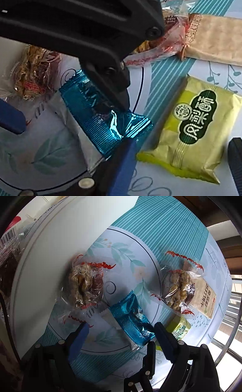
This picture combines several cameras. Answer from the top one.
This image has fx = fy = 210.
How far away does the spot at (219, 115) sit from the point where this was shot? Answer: Looks like 112 mm.
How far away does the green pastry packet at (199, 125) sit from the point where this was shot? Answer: Looks like 114 mm.
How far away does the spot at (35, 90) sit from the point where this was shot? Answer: Looks like 182 mm.
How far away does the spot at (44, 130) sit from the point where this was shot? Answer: Looks like 168 mm.
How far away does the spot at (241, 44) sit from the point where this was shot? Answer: Looks like 139 mm.
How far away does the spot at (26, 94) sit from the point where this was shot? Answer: Looks like 183 mm.
